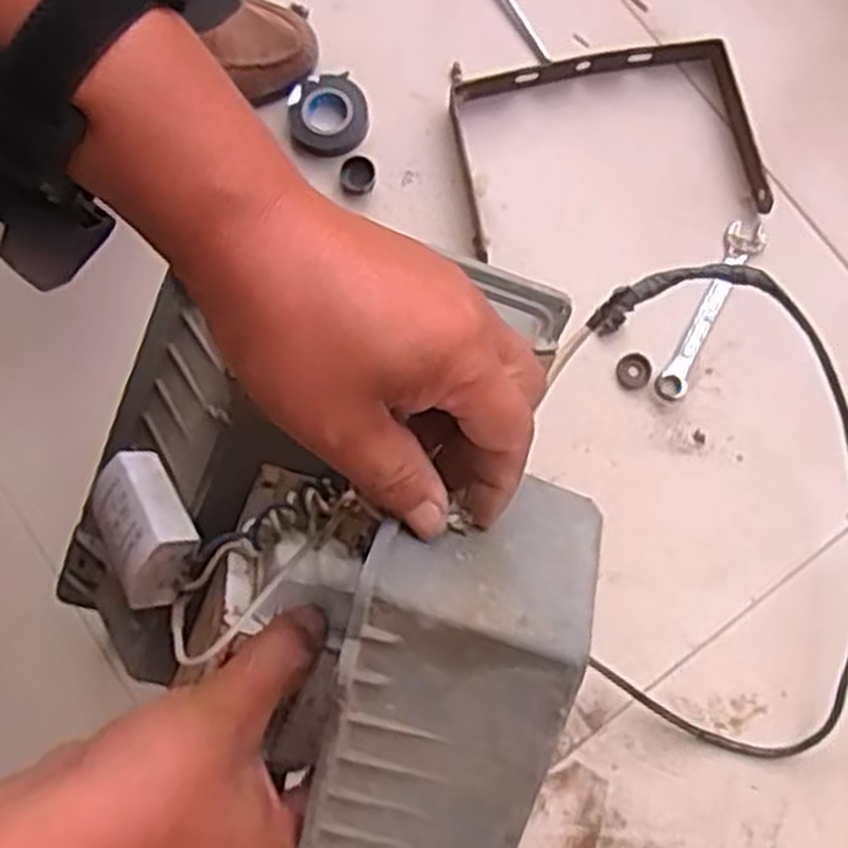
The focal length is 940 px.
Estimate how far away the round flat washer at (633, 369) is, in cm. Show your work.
Edges: (633, 352), (633, 391)
Actual size parallel to the image plane ≈ 2.9 cm
Size in pixels = 391 − 352 = 39 px
Distance from the camera = focal length × actual size / size in pixels = 940 × 2.9 / 39 = 69.9 cm
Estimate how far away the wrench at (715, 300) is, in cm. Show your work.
Edges: (758, 218), (659, 398)
Actual size parallel to the image plane ≈ 15.2 cm
Size in pixels = √((758 − 659)² + (398 − 218)²) = 205 px
Distance from the camera = focal length × actual size / size in pixels = 940 × 15.2 / 205 = 69.7 cm
